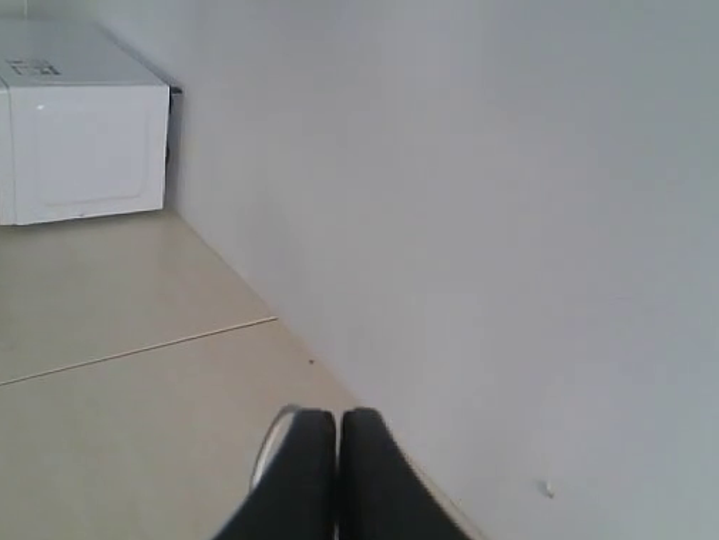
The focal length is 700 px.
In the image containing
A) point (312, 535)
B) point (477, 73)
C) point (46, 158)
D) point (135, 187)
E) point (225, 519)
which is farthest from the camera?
point (135, 187)

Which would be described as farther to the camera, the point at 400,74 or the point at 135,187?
the point at 135,187

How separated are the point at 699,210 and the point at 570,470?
29.5cm

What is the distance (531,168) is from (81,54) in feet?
3.199

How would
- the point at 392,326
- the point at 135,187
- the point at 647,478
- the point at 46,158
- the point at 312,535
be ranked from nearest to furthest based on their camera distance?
1. the point at 312,535
2. the point at 647,478
3. the point at 392,326
4. the point at 46,158
5. the point at 135,187

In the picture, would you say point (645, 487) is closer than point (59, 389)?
Yes

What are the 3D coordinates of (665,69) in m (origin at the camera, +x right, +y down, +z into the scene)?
(0.240, -0.158, 0.566)

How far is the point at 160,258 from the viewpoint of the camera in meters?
1.217

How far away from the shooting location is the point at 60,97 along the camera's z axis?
3.726 ft

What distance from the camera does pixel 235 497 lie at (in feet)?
2.652

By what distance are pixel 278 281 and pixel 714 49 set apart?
720 millimetres

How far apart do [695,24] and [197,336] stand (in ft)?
2.506

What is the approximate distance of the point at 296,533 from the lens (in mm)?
79

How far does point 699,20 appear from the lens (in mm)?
538

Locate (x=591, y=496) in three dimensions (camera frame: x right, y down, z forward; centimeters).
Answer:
(22.6, 22.1, 70.1)

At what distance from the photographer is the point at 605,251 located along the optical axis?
63.9 cm

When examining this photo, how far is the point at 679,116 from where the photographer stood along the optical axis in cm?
56.4

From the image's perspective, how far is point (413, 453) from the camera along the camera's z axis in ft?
2.989

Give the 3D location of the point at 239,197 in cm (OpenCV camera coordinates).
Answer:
(-19.9, -12.1, 116.2)

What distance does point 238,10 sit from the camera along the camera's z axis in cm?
105.3

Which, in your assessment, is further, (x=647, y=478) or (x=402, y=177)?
(x=402, y=177)

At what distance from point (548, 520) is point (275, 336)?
1.615 feet

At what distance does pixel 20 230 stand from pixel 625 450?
103.0cm
